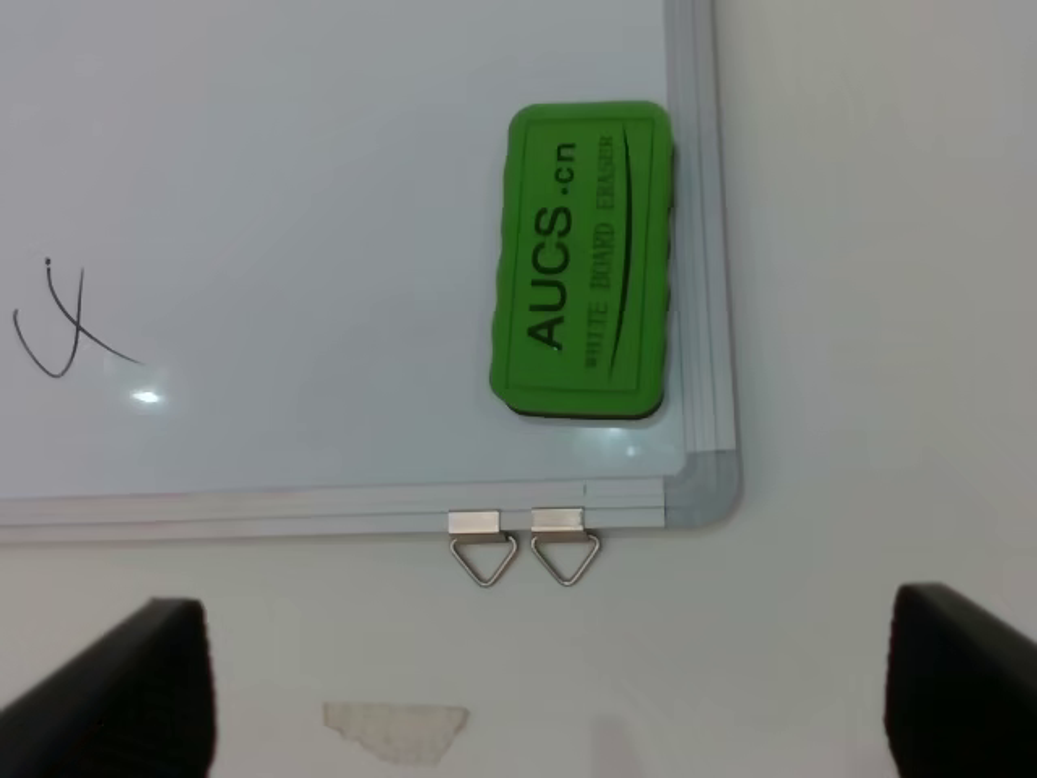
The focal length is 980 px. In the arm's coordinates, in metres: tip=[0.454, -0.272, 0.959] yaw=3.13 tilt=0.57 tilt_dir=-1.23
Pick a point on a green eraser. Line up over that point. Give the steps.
Green eraser: at (584, 261)
Going straight down, the gripper lands at: (646, 567)
Error right in the image: about -0.017 m
Error up in the image: about 0.102 m
Image right, in the arm's axes = (cos(yaw), sin(yaw)) = (cos(3.13), sin(3.13)) = (-1.000, 0.012)
Image up, in the arm's axes = (-sin(yaw), cos(yaw)) = (-0.012, -1.000)
Move = error right * image right + error up * image up = -0.017 * (-1.000, 0.012) + 0.102 * (-0.012, -1.000) = (0.016, -0.102) m
Goal = tip + move = (0.454, -0.272) + (0.016, -0.102) = (0.470, -0.374) m
Length of the move = sqrt(0.016^2 + (-0.102)^2) = 0.103 m
Lined up before the move (within 0.02 m)? 0.103 >= 0.02, so no
